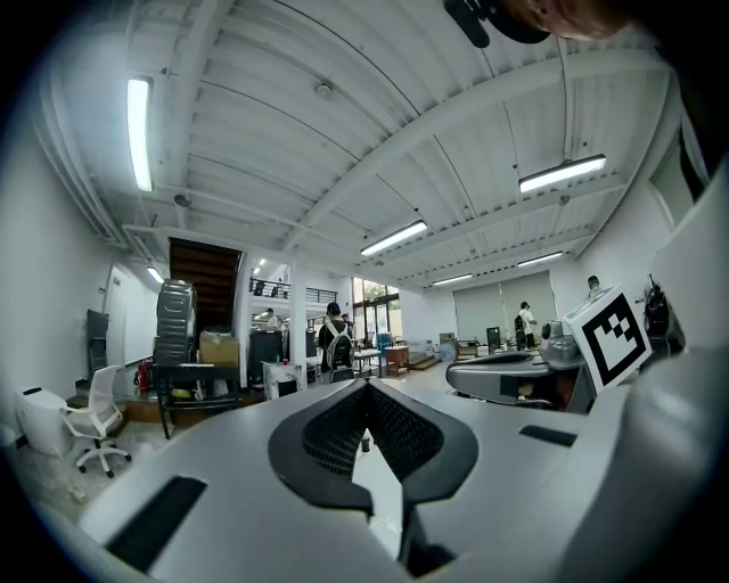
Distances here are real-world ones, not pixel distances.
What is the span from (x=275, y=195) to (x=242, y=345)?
2.271m

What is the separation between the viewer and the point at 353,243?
10.668 ft

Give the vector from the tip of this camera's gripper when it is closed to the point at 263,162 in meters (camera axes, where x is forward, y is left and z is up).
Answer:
(1.255, 1.037, 1.390)

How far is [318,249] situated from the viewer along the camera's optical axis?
341.0 centimetres

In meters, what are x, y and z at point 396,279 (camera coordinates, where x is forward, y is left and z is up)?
(4.938, -0.950, 0.376)

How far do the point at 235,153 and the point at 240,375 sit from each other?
2.915 meters

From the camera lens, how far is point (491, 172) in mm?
1520

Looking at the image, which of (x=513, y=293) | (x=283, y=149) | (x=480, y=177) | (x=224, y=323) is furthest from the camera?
(x=513, y=293)

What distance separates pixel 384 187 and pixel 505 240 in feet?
10.205

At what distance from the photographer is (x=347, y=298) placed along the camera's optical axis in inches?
219.50

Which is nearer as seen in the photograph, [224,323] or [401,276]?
[224,323]

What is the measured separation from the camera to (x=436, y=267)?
4571 millimetres

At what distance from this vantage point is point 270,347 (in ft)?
8.686

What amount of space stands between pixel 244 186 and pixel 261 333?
2.221 m

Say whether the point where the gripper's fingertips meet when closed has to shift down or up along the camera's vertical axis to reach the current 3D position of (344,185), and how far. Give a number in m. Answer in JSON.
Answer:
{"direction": "up", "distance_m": 1.223}

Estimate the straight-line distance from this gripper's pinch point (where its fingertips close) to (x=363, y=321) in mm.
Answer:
5305

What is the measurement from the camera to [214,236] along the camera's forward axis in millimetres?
2071

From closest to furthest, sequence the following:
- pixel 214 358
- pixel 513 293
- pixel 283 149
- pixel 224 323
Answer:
pixel 283 149, pixel 214 358, pixel 224 323, pixel 513 293

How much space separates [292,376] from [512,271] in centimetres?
556.2

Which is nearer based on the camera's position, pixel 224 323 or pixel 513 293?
pixel 224 323

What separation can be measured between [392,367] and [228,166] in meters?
5.018

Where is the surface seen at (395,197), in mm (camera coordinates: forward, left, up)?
(2076, -414, 1250)

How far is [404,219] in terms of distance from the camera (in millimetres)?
2555

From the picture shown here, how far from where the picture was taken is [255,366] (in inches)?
94.68

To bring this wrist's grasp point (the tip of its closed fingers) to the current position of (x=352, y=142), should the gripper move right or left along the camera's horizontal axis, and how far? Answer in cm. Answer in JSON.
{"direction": "left", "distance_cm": 11.8}

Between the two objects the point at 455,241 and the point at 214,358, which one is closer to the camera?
the point at 214,358

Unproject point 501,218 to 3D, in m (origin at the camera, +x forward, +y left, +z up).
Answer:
(2.128, -2.127, 1.155)
